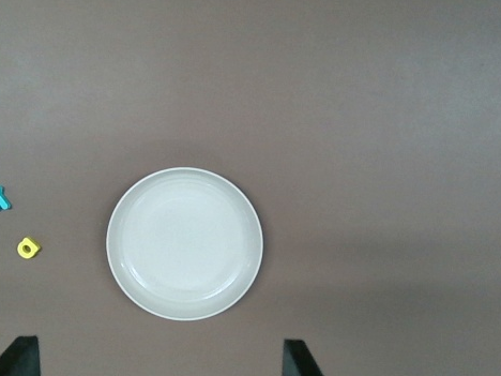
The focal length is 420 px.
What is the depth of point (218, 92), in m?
0.525
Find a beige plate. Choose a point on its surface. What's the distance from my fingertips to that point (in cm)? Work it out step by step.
Where the fingertips would meet: at (164, 348), depth ≈ 16.4 cm
Beige plate: at (184, 242), depth ≈ 54.4 cm
Forward = object depth - fingertip depth = 54.4 - 16.4 = 38.0 cm
Right of the fingertips ≈ 0.1 cm
Down from the fingertips ≈ -0.1 cm
Total distance = √(forward² + right² + down²) = √(38.0² + 0.1² + (-0.1)²) = 38.0 cm
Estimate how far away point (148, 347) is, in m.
0.570
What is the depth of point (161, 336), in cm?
56.8
